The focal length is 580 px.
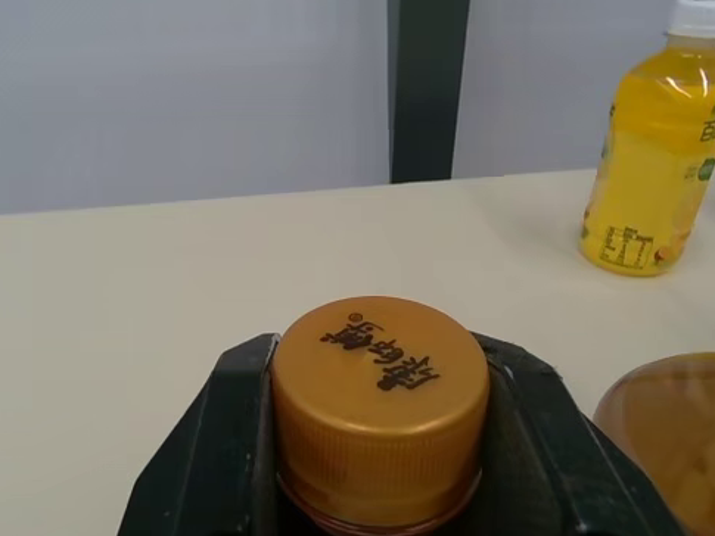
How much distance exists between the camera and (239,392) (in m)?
0.07

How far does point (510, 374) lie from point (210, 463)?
41 mm

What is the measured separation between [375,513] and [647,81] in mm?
336

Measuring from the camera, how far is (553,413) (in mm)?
70

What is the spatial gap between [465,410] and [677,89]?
12.63 inches

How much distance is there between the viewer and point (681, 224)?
1.181 feet

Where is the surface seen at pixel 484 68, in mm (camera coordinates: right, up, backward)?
(134, 212, -634)

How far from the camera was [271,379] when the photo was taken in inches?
3.04

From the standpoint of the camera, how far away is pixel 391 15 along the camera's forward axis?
59.6 centimetres

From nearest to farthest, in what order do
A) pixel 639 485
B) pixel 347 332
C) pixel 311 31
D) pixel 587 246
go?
pixel 639 485
pixel 347 332
pixel 587 246
pixel 311 31

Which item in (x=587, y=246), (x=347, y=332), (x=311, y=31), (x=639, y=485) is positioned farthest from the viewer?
(x=311, y=31)

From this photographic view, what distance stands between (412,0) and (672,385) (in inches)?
21.15

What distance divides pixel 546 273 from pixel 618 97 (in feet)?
0.37

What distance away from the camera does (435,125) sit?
64.7 cm

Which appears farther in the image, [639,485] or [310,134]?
[310,134]

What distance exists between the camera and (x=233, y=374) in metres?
0.07

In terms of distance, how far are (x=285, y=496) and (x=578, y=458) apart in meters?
0.04

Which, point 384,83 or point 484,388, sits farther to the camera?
point 384,83

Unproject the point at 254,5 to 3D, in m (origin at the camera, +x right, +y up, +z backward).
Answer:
(-0.101, 0.257, -0.570)

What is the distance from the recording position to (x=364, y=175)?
2.257ft

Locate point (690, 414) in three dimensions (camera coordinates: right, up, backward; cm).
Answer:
(6.1, -2.7, -10.9)

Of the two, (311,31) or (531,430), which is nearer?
(531,430)

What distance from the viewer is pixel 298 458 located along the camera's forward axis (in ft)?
0.24
